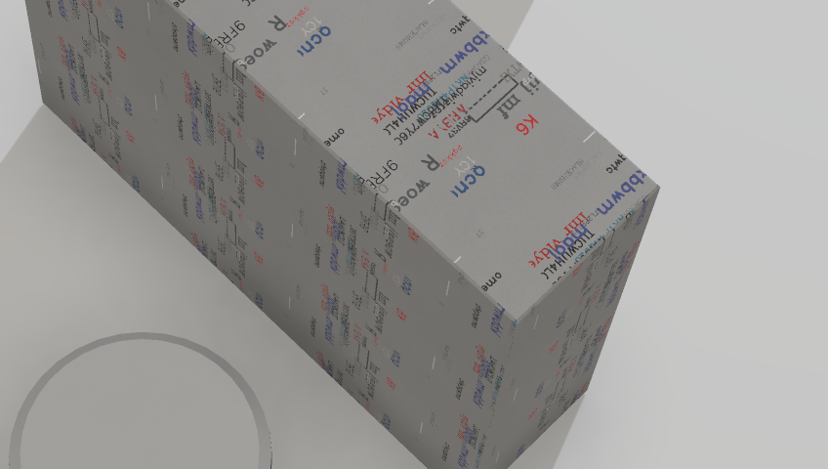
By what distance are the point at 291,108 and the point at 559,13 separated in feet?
0.771

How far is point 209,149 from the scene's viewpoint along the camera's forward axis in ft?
2.614

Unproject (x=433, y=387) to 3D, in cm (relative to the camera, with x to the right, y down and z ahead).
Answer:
(0.6, 4.8, 79.3)

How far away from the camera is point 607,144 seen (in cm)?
72.0

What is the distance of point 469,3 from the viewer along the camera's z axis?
0.931 m

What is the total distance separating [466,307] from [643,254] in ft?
0.622

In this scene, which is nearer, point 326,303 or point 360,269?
point 360,269

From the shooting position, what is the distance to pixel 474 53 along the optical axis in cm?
72.9

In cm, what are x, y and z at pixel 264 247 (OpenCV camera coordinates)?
(-4.9, 0.4, 82.5)

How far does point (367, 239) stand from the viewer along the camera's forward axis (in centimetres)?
74.2

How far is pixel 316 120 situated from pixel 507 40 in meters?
0.220

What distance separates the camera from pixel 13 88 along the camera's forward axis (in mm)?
907

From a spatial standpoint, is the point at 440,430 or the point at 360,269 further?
the point at 440,430

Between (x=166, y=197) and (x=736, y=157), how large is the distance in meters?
0.206

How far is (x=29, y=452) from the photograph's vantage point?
818mm

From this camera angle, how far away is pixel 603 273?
2.439ft

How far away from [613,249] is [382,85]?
0.081m

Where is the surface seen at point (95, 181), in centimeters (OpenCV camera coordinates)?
(-11.2, -1.9, 89.5)

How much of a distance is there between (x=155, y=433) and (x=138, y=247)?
0.088 metres

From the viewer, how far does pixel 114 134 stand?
86.4 cm
